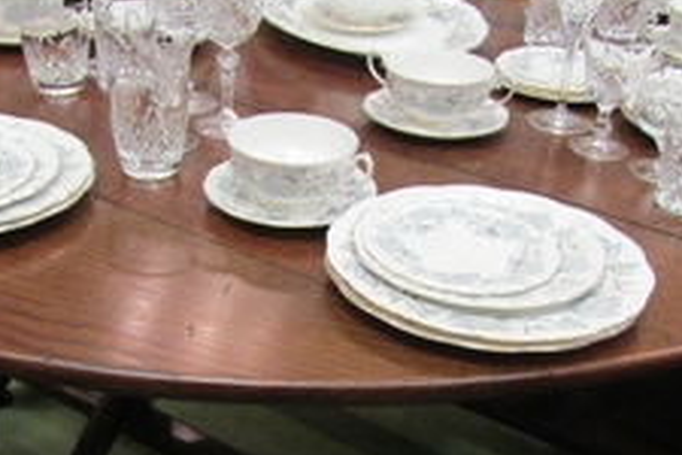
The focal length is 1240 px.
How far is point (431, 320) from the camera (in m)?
0.96
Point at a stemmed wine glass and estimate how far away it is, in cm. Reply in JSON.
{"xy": [574, 16], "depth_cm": 130.7}
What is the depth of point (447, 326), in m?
0.95
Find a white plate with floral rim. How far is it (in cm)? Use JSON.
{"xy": [498, 326], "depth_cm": 95.6}
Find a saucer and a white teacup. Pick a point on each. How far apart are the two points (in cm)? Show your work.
Saucer: pixel (280, 219), depth ≈ 108.6 cm
White teacup: pixel (295, 159), depth ≈ 109.9 cm
Gap in the image plane ≈ 5.6 cm
Depth gap = 109.9 − 108.6 = 1.3 cm
Distance = √(gap in the image plane² + depth gap²) = √(5.6² + 1.3²) = 5.7 cm
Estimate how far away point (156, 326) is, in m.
0.97
